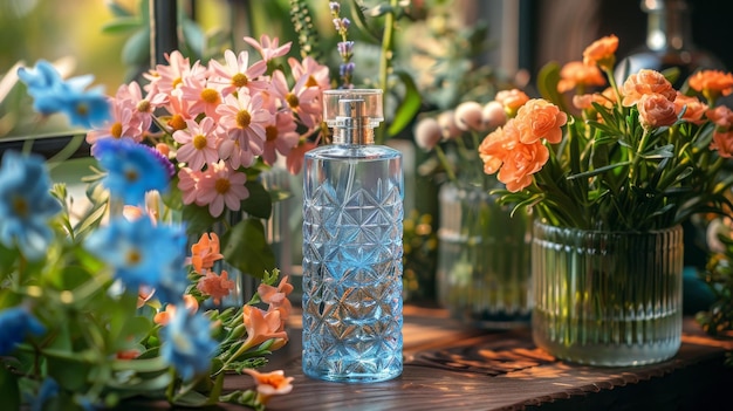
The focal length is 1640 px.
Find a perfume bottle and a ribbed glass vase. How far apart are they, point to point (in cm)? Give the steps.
Perfume bottle: pixel (354, 246), depth ≈ 89.0 cm
Ribbed glass vase: pixel (607, 294), depth ≈ 93.7 cm
Offset across the image ≈ 14.7 cm
Depth offset = 93.7 - 89.0 = 4.7 cm
Distance = √(offset across the image² + depth offset²) = √(14.7² + 4.7²) = 15.4 cm
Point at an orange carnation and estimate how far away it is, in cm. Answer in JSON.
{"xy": [646, 87], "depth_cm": 89.6}
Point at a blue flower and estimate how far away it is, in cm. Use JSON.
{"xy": [142, 253], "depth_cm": 72.7}
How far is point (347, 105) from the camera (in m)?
0.877
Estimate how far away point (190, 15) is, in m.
1.049
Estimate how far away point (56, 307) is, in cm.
73.7
